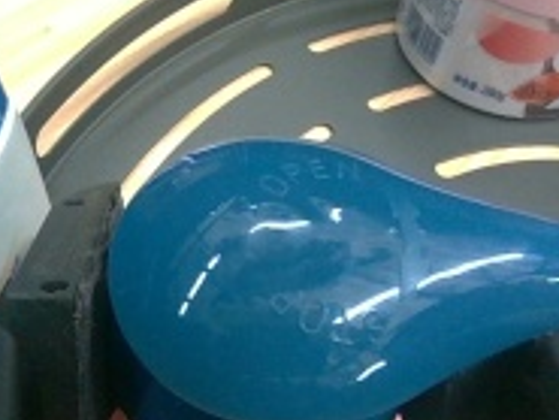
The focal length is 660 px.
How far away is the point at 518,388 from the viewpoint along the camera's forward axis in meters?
0.082

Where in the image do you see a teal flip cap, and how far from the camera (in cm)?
[315,276], 6.9 cm

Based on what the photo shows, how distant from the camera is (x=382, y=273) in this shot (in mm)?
71

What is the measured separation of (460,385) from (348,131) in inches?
7.60

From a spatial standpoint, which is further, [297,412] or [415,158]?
[415,158]

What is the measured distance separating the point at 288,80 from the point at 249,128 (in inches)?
1.26

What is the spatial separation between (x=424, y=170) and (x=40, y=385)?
20.9cm

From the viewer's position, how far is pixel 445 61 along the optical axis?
27.2 centimetres

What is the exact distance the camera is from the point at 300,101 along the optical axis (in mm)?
276

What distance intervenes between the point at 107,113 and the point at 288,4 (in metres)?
0.102

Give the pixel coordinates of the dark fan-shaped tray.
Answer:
[503, 131]

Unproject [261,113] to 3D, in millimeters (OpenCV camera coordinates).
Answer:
(-8, -39, 271)

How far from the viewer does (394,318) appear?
70 mm

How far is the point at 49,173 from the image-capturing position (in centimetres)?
24.2

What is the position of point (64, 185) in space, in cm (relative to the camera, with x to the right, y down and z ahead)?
(-8.2, -0.9, 24.1)

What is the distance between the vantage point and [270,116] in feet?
0.888

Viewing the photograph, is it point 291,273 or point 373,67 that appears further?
point 373,67

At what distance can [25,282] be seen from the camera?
0.074 m
